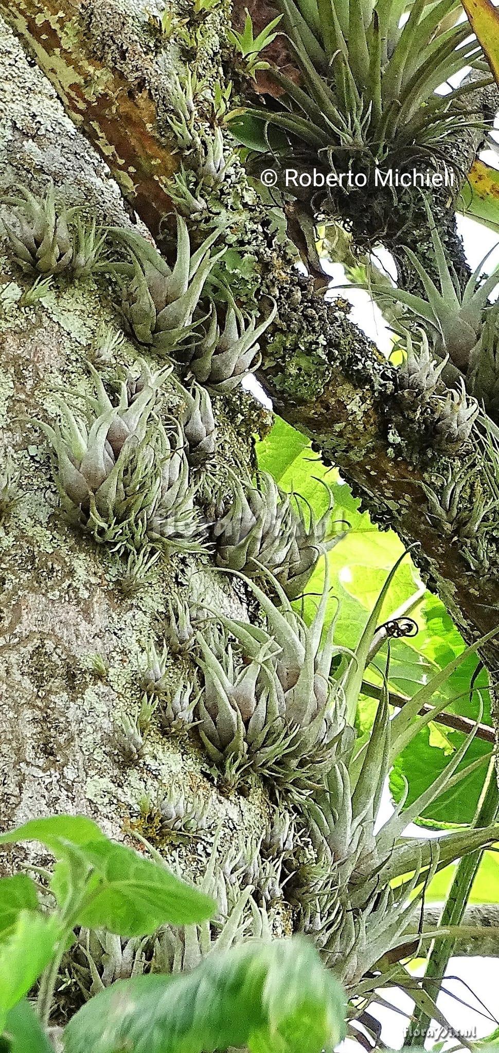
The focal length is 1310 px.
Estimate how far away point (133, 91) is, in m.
1.001
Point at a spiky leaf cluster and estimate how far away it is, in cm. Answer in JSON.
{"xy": [271, 695], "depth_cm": 86.2}
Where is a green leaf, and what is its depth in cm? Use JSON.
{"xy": [137, 893], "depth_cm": 59.4}
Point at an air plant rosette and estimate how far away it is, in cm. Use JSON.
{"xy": [124, 468], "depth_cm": 86.6}
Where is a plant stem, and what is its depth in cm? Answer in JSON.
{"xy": [49, 984], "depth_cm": 62.7}
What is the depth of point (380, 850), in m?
0.945
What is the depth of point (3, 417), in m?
0.907
